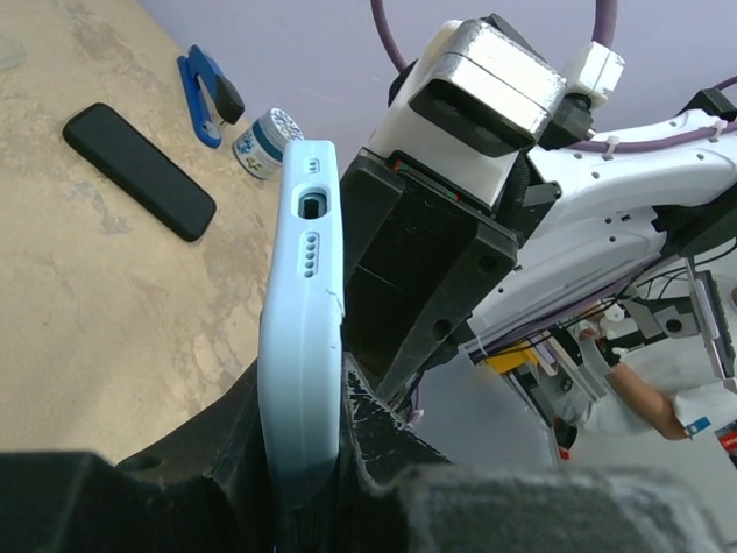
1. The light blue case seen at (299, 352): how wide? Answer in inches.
0.5 in.
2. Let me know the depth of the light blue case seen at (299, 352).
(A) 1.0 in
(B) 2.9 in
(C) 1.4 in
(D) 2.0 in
B
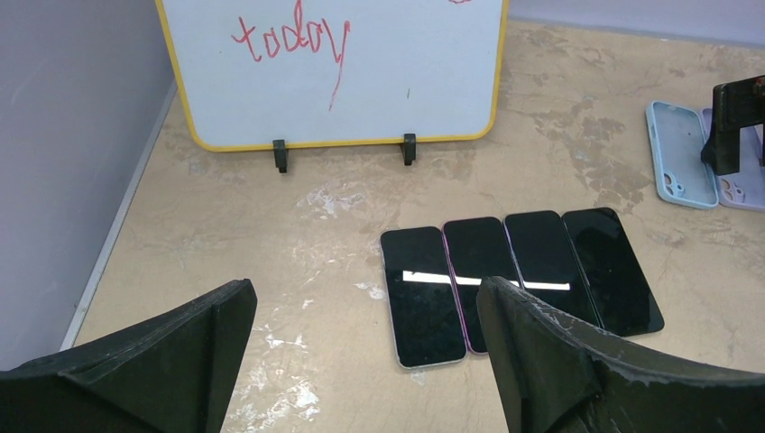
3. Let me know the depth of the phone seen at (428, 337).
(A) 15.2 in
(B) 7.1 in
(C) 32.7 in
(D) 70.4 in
A
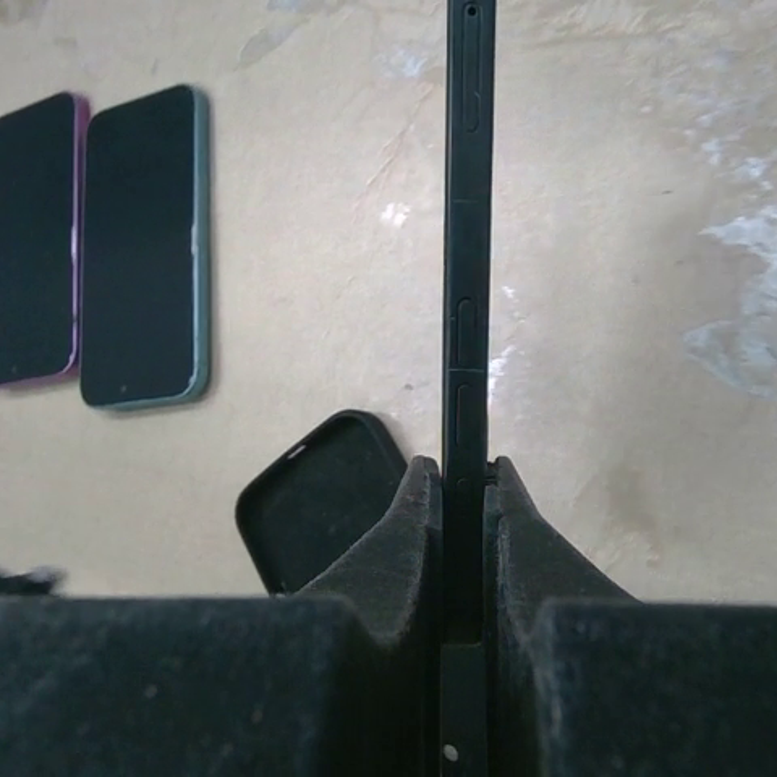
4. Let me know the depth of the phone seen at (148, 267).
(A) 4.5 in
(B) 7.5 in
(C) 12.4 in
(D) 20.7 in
C
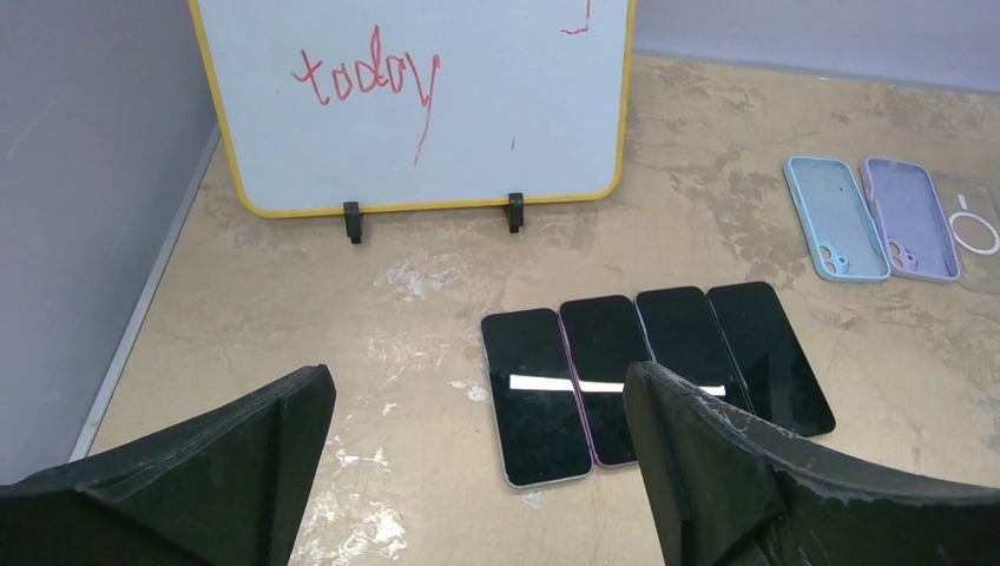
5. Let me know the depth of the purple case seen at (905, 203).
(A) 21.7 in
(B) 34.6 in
A
